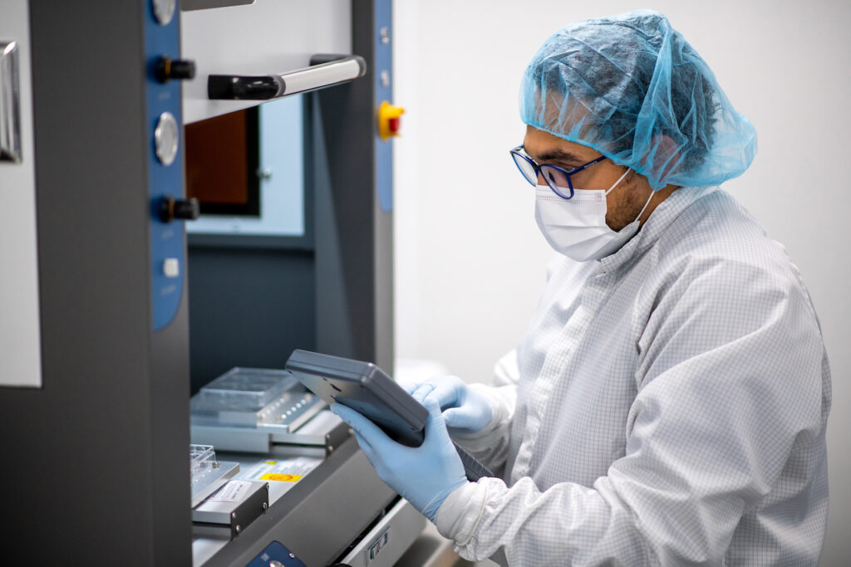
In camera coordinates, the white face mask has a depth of 1.4 m.
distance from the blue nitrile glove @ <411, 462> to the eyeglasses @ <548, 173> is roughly 0.4 m
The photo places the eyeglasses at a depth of 1.4 m.
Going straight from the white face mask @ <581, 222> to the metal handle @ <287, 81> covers 0.4 m.
